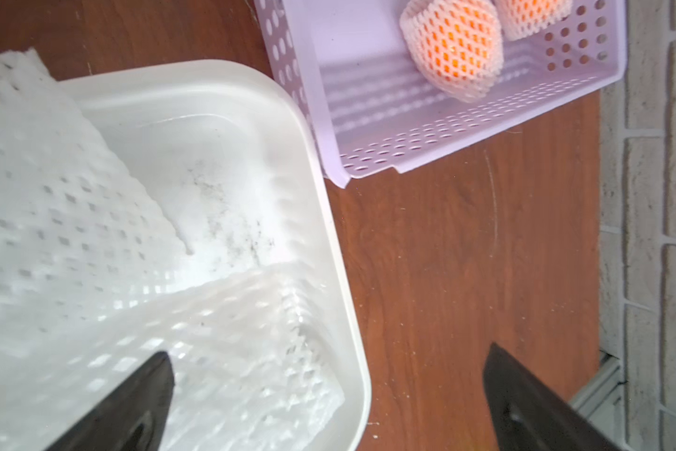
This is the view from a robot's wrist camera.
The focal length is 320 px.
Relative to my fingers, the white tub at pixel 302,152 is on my left.
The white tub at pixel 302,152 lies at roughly 18.1 cm from the camera.
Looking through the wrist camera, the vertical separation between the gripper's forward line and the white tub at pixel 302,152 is 1.9 cm up.
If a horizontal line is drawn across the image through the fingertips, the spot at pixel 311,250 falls above it.
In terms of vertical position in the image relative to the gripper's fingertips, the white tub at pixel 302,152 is further up.
